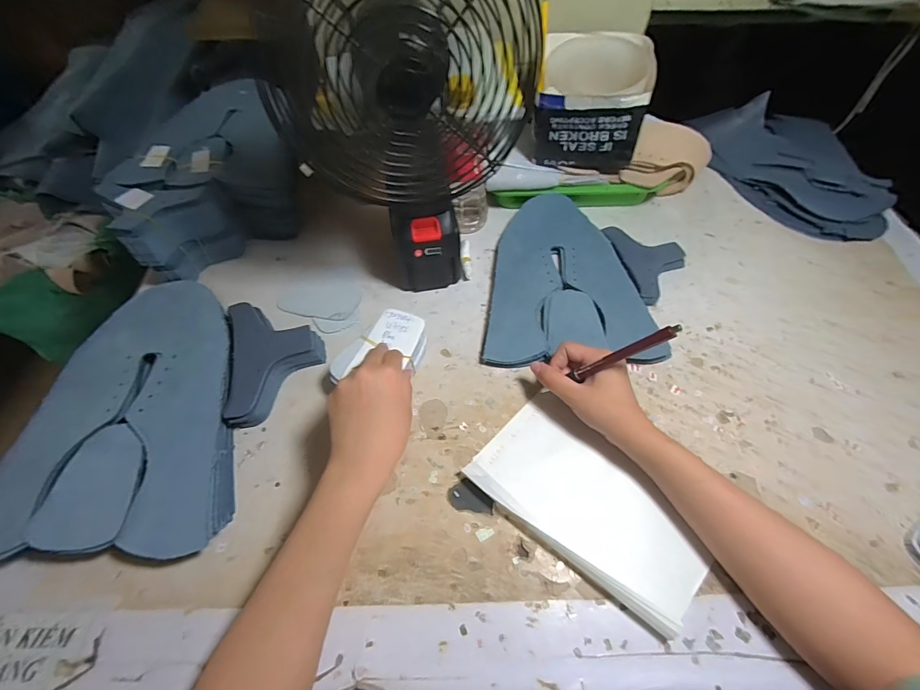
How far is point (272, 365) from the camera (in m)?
0.427
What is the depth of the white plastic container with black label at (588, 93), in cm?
53.0
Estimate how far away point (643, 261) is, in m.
0.500
